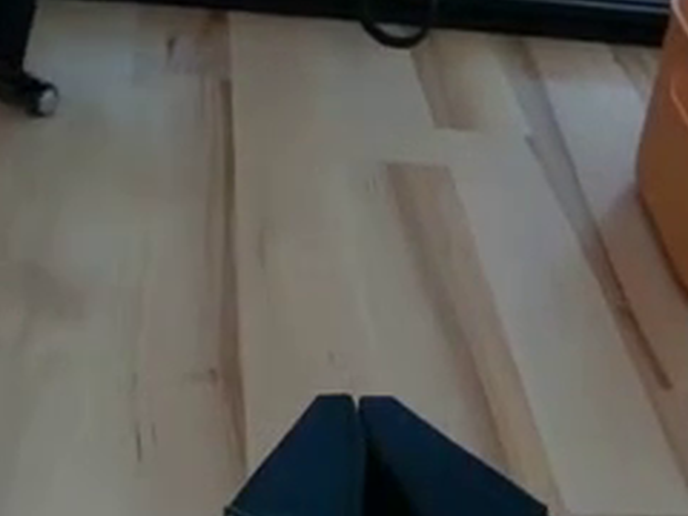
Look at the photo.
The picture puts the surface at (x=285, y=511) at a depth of 74 mm.
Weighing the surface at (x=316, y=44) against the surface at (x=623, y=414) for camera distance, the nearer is the surface at (x=623, y=414).
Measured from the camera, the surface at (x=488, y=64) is 485 mm away.
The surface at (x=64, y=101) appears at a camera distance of 394 mm.
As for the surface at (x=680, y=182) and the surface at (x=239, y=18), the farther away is the surface at (x=239, y=18).
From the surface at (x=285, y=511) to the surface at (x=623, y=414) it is 255 mm.
